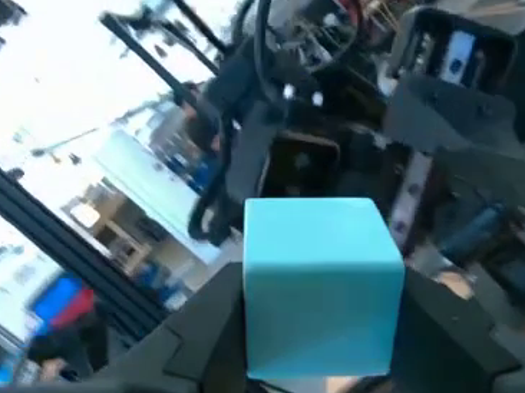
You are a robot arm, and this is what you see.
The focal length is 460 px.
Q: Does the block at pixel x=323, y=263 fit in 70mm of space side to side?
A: yes
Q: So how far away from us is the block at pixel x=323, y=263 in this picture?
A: I'd say 0.089m.
